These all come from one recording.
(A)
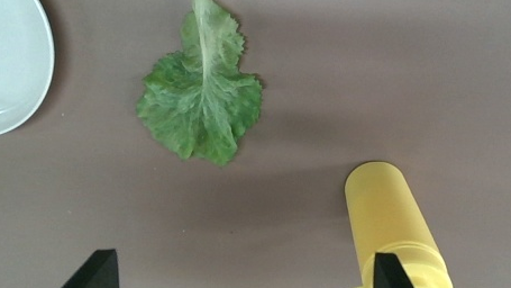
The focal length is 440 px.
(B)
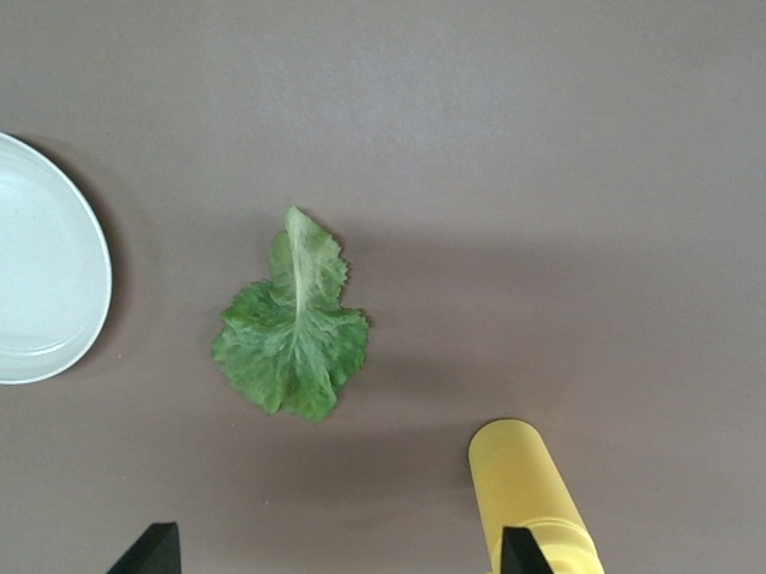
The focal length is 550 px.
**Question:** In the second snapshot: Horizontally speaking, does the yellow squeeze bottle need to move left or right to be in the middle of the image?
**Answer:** left

